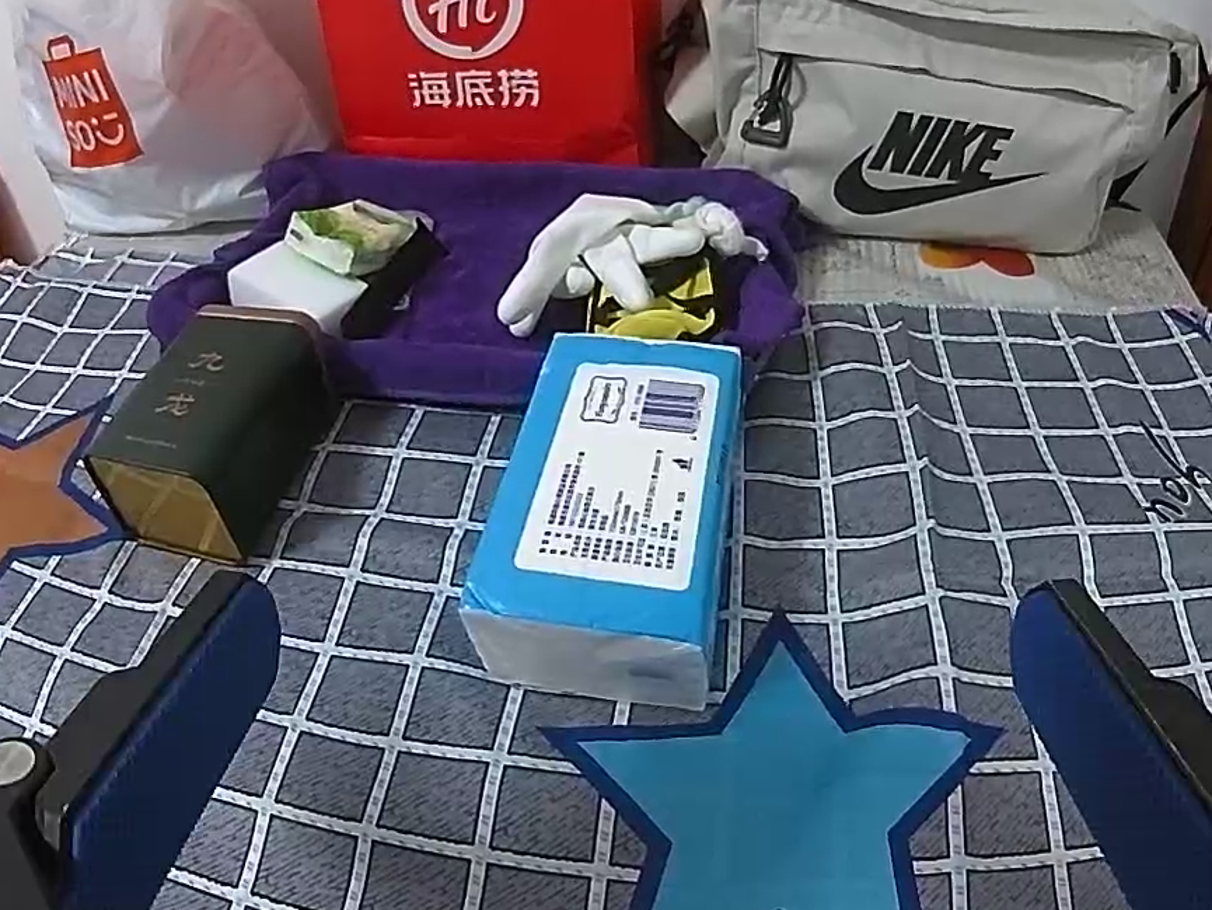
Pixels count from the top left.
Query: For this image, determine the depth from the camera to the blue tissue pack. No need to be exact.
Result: Estimated at 0.30 m.
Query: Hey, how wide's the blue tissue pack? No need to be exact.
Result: My estimate is 0.09 m.
